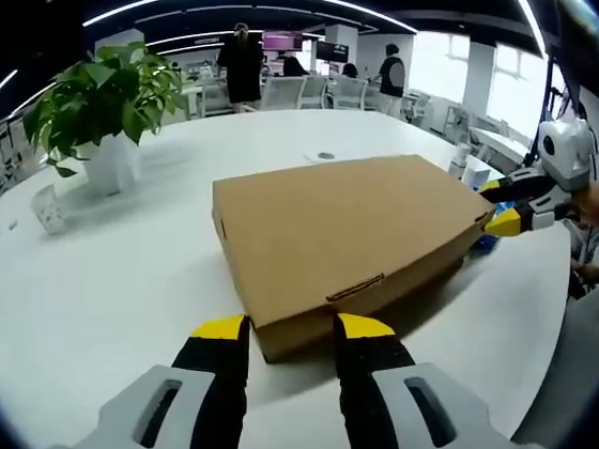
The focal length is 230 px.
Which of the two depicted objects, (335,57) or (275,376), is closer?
(275,376)

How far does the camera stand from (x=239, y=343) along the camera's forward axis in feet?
0.272

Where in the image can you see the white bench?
[83,304]

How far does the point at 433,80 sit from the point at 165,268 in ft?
19.781

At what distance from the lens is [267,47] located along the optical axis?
250.0 centimetres

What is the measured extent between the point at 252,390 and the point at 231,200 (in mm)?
157

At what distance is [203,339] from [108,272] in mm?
243

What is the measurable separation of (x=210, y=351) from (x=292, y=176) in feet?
0.549

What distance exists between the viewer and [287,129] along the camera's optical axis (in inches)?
26.20

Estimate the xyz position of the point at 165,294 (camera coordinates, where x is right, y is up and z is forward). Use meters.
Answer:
(-0.142, -0.076, 0.202)

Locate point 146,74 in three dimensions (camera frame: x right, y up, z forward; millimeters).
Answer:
(-313, 305, 304)

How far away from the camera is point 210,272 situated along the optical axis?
0.233m

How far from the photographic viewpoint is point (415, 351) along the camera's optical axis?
0.549 feet

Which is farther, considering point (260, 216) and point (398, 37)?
point (398, 37)

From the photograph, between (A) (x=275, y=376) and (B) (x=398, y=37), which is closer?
(A) (x=275, y=376)

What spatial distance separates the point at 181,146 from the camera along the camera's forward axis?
54.2 centimetres

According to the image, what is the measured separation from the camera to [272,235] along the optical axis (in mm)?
148

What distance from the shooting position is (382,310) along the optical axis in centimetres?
20.4
